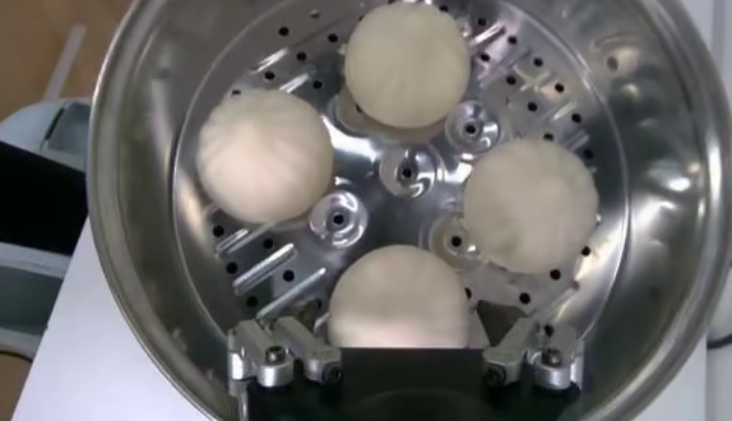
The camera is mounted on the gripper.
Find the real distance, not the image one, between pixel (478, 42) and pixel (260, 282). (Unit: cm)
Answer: Looks like 20.7 centimetres.
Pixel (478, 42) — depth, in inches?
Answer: About 11.0 inches from the camera.
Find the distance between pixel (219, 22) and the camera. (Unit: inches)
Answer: Approximately 9.8 inches.
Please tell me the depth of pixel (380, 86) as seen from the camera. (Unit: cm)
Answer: Pixel (380, 86) sits about 24.6 centimetres away.
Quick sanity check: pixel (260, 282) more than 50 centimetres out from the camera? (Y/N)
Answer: N
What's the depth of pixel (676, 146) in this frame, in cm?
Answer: About 20.7 centimetres.
